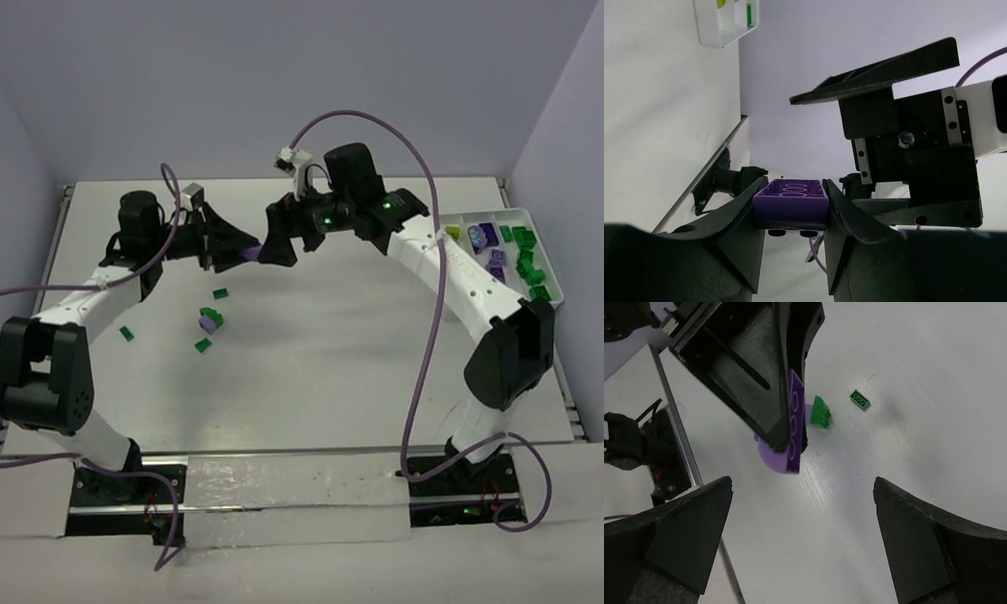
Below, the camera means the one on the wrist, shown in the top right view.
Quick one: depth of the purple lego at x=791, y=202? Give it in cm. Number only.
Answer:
10.1
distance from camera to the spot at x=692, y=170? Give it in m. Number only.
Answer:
0.541
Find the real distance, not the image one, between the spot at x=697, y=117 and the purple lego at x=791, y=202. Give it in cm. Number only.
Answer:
48.4
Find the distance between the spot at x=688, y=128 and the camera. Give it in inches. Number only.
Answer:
19.4
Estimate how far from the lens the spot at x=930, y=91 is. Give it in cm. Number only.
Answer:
19.7
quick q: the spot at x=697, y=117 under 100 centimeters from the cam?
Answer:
yes
